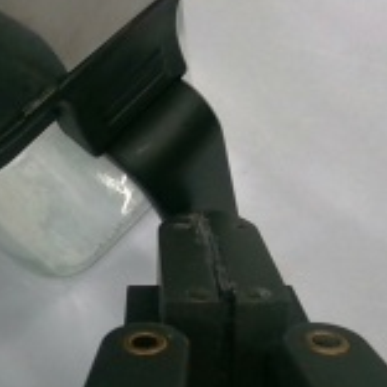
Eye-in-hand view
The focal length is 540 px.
### In this picture, how far from the camera is the spot at (179, 209)? No need to be exact.
The spot at (179, 209) lies at roughly 99 millimetres from the camera.

### Estimate how far from the lens the spot at (385, 48) is. No need to be exact.
The estimated depth of the spot at (385, 48) from the camera is 187 millimetres.

### which one is more distant the spot at (336, 184) or the spot at (266, 328)
Between the spot at (336, 184) and the spot at (266, 328), the one lying at greater depth is the spot at (336, 184).

### What's the distance to the spot at (28, 247) from the camera position? No need to be exact.
From the look of it, the spot at (28, 247) is 167 millimetres from the camera.

### What's the z-distance of the spot at (271, 137) from the camera? No need to be exact.
The estimated depth of the spot at (271, 137) from the camera is 176 millimetres.

### Estimate the distance that separates the spot at (162, 378) and the spot at (179, 209). No need to be exact.
The direct distance between the spot at (162, 378) and the spot at (179, 209) works out to 41 millimetres.

